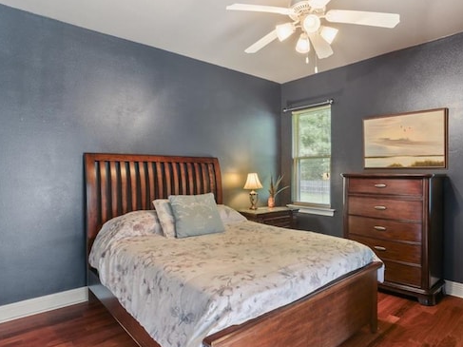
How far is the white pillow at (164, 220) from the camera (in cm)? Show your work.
Edge pixels: (160, 199), (170, 237)
Real size ≈ 37.1 cm
Size in the image = √((170 - 160)² + (237 - 199)²) = 39 px
Focal length ≈ 310 px
Distance = focal length · real size / size in the image = 310 · 37.1 / 39 = 294.9 cm
